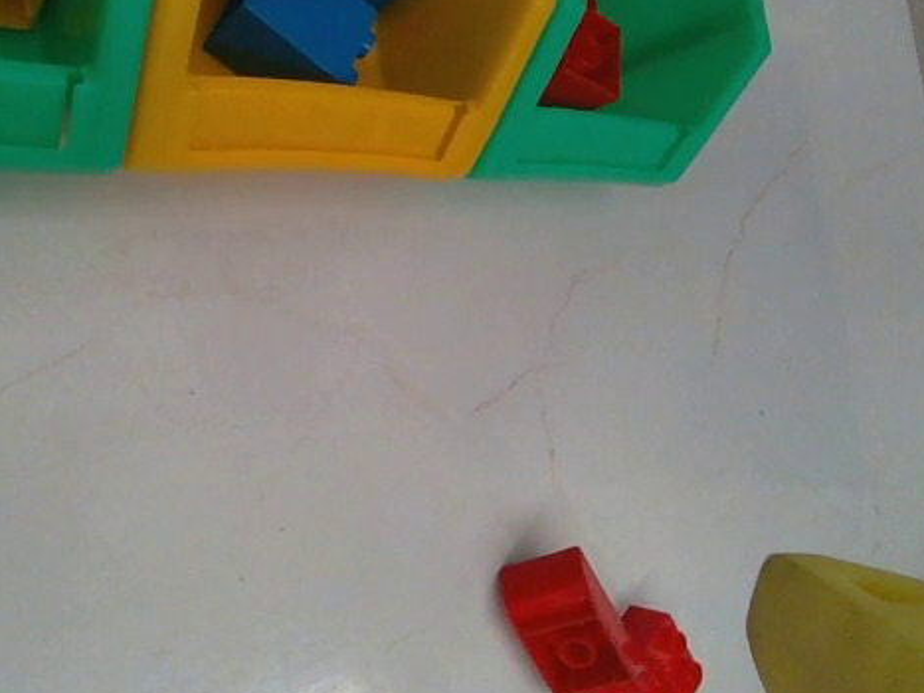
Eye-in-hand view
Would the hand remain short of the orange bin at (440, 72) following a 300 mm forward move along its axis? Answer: no
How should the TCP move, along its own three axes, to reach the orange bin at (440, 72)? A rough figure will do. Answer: 28 mm right, 30 mm up, 203 mm forward
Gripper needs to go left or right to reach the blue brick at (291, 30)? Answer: left
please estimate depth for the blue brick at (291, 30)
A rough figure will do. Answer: 233 mm
